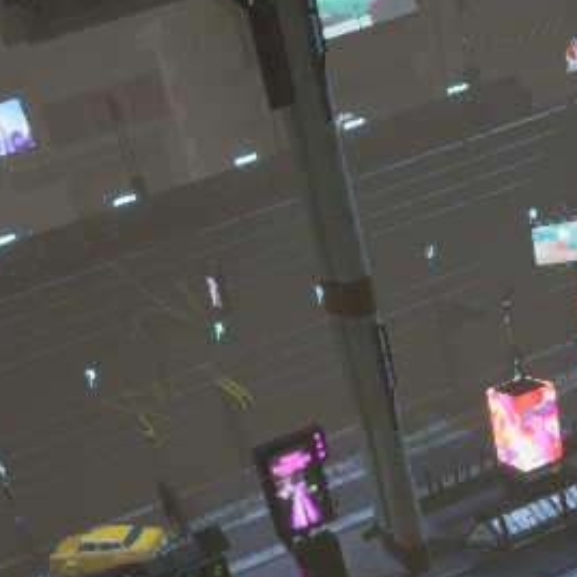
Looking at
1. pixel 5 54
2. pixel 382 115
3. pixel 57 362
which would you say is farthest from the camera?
pixel 382 115

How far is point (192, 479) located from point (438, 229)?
697 inches

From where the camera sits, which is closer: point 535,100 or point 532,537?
point 532,537

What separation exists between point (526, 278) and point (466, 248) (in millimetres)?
3999

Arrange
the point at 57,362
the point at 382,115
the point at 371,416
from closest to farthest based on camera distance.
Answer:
1. the point at 371,416
2. the point at 57,362
3. the point at 382,115

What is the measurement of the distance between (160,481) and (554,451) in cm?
1603

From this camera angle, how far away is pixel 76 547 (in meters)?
26.4

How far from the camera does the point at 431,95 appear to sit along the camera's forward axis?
161 feet

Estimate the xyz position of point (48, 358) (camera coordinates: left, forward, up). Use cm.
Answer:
(1114, 3083, -322)

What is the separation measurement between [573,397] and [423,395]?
7633 mm

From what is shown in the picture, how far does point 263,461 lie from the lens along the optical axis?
20843mm

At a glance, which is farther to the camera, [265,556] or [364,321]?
[265,556]

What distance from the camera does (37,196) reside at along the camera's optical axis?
44.6m

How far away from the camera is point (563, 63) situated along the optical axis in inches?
2066

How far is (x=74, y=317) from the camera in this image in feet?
103

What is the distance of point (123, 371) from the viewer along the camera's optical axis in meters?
32.4

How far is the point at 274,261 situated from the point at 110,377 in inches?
381

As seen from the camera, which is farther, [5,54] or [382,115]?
[382,115]

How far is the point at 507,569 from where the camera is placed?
2257 centimetres

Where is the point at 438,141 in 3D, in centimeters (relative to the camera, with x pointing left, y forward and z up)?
(-702, 3804, 670)

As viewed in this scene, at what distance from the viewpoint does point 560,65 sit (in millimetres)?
52788

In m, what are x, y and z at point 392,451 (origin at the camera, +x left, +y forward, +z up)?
(-3.22, 21.71, -5.18)

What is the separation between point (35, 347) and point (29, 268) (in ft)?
11.9
